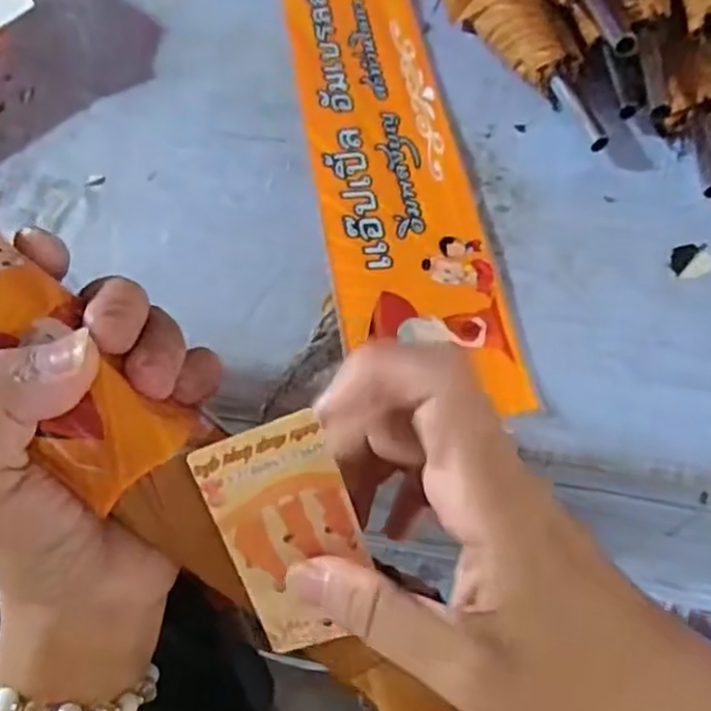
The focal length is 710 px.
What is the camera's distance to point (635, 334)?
33.4 cm

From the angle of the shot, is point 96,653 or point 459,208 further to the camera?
point 459,208

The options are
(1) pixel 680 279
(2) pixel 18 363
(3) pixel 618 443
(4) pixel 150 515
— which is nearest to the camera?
(2) pixel 18 363

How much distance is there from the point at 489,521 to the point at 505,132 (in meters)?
0.280

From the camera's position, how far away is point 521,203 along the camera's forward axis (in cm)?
37.7

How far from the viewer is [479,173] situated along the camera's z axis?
1.269 ft

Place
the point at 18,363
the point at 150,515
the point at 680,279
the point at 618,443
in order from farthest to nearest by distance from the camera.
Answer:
the point at 680,279, the point at 618,443, the point at 150,515, the point at 18,363

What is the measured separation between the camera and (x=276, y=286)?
34.3 cm

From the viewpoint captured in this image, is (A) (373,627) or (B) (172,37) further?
(B) (172,37)

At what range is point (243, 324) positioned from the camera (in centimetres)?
33.0

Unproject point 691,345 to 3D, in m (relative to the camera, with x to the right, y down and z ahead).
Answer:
(0.147, -0.002, 0.331)

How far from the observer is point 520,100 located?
1.375 feet

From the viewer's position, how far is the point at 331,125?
401 millimetres

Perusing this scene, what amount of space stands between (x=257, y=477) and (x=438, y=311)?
6.10 inches

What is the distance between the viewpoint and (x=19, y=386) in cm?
17.7

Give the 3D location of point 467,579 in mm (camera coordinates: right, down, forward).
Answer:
(30, 61, 188)

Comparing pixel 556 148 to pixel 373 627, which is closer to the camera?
pixel 373 627

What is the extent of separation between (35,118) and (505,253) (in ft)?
0.882

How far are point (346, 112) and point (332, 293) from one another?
127mm

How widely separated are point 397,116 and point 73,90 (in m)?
0.186

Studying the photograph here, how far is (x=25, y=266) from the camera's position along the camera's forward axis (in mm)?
203

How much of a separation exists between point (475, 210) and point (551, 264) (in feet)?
0.153

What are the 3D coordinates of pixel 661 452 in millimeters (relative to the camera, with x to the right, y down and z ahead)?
(124, 42, 301)
